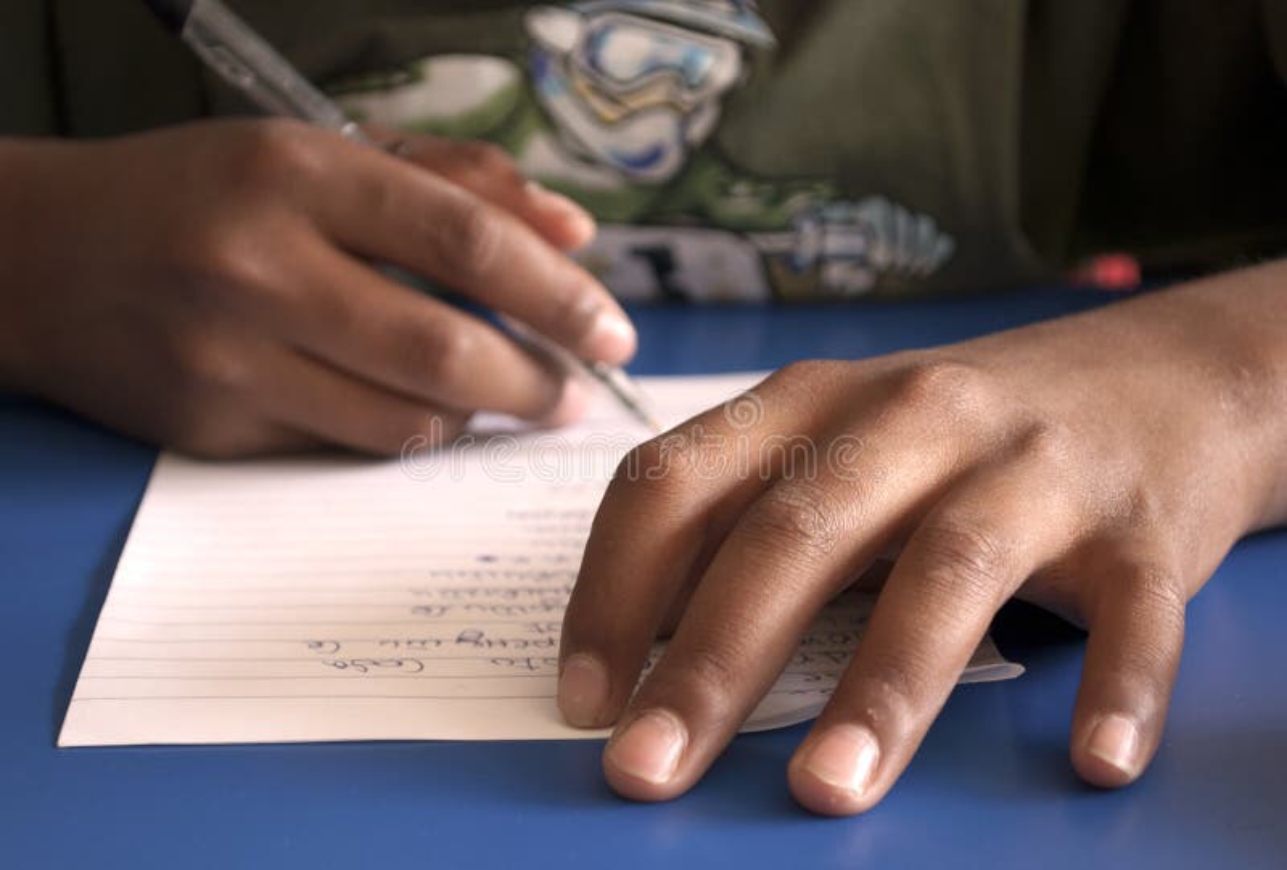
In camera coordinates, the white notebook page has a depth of 14.0 inches.
